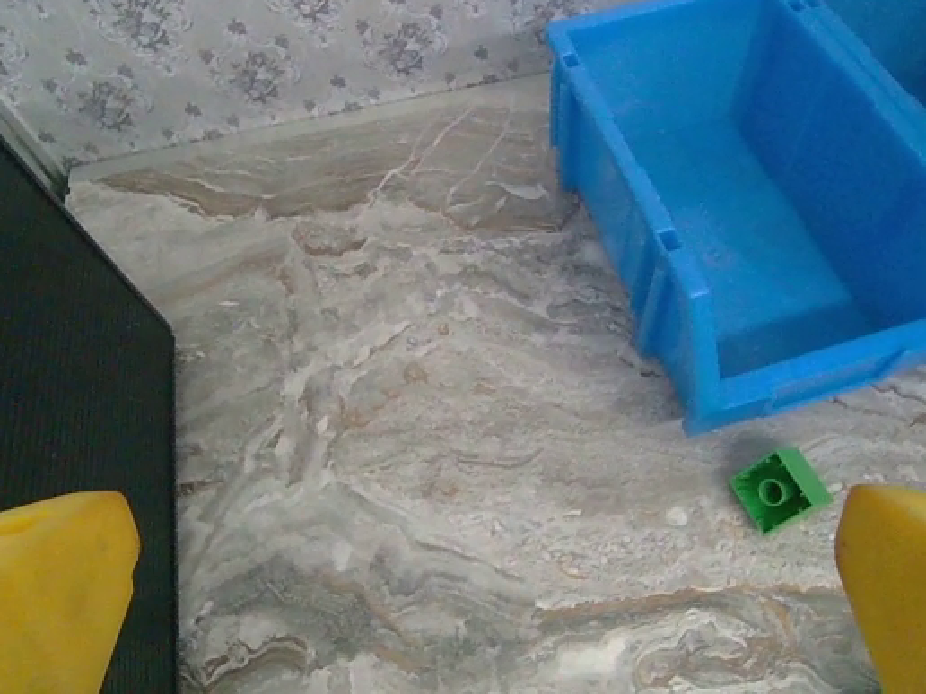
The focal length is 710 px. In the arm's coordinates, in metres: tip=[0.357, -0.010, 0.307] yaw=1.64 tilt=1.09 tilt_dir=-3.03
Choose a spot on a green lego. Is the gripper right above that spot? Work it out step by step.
Green lego: pixel (779, 488)
Where the gripper would land: below the picture
Gap right in the picture: about 0.132 m
Gap up in the picture: about 0.095 m
Picture right, in the arm's axes = (cos(yaw), sin(yaw)) = (cos(1.64), sin(1.64)) = (-0.069, 0.998)
Picture up, in the arm's axes = (-sin(yaw), cos(yaw)) = (-0.998, -0.069)
Move = gap right * picture right + gap up * picture up = 0.132 * (-0.069, 0.998) + 0.095 * (-0.998, -0.069) = (-0.104, 0.125) m
New position = tip + move = (0.357, -0.010) + (-0.104, 0.125) = (0.253, 0.115) m
Distance to move = sqrt((-0.104)^2 + 0.125^2) = 0.163 m
Lined up (within 0.02 m)? 0.163 >= 0.02, so no
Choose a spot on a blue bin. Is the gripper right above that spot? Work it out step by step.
Blue bin: pixel (804, 235)
Where the gripper would land: below the picture
Gap right in the picture: about 0.187 m
Gap up in the picture: about 0.258 m
Picture right, in the arm's axes = (cos(yaw), sin(yaw)) = (cos(1.64), sin(1.64)) = (-0.069, 0.998)
Picture up, in the arm's axes = (-sin(yaw), cos(yaw)) = (-0.998, -0.069)
Move = gap right * picture right + gap up * picture up = 0.187 * (-0.069, 0.998) + 0.258 * (-0.998, -0.069) = (-0.270, 0.169) m
New position = tip + move = (0.357, -0.010) + (-0.270, 0.169) = (0.087, 0.159) m
Distance to move = sqrt((-0.270)^2 + 0.169^2) = 0.319 m
Lined up (within 0.02 m)? 0.319 >= 0.02, so no
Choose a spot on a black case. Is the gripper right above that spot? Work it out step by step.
Black case: pixel (29, 361)
Where the gripper would land: below the picture
Gap right in the picture: about -0.188 m
Gap up in the picture: about 0.105 m
Picture right, in the arm's axes = (cos(yaw), sin(yaw)) = (cos(1.64), sin(1.64)) = (-0.069, 0.998)
Picture up, in the arm's axes = (-sin(yaw), cos(yaw)) = (-0.998, -0.069)
Move = gap right * picture right + gap up * picture up = -0.188 * (-0.069, 0.998) + 0.105 * (-0.998, -0.069) = (-0.092, -0.195) m
New position = tip + move = (0.357, -0.010) + (-0.092, -0.195) = (0.265, -0.205) m
Distance to move = sqrt((-0.092)^2 + (-0.195)^2) = 0.216 m
Lined up (within 0.02 m)? 0.216 >= 0.02, so no
